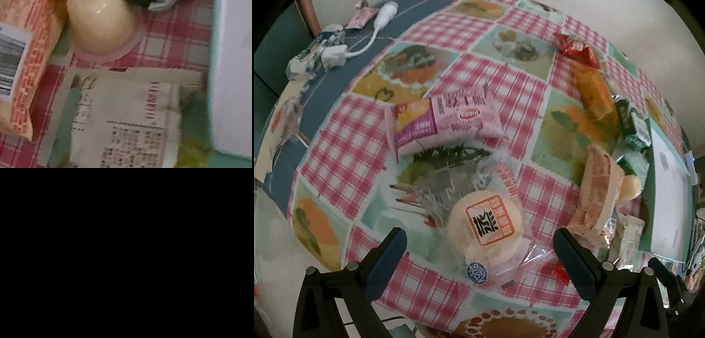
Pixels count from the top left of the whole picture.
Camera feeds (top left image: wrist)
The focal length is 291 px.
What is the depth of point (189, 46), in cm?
16.2
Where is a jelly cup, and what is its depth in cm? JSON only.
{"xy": [99, 18], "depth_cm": 14.4}
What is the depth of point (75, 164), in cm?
13.3
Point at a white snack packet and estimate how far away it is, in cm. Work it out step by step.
Pixel: (125, 149)
Edge pixels: (70, 143), (175, 163)
Size in the image = √((175 - 70)² + (163 - 143)²) = 107 px
Physical size ≈ 5.0 cm
Depth = focal length · physical size / size in the image = 291 · 5.0 / 107 = 13.6 cm
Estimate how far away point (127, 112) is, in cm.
13.5
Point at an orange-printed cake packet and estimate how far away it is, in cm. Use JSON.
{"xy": [17, 54], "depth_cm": 14.3}
